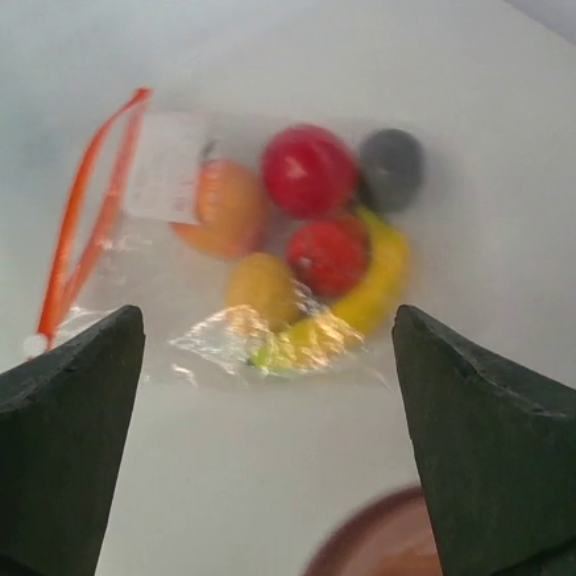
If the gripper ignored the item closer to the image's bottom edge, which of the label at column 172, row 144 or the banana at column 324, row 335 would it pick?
The label
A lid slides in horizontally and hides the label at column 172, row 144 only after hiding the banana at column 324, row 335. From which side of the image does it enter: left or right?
Right
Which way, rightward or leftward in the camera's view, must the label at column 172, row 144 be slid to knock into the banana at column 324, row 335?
Rightward
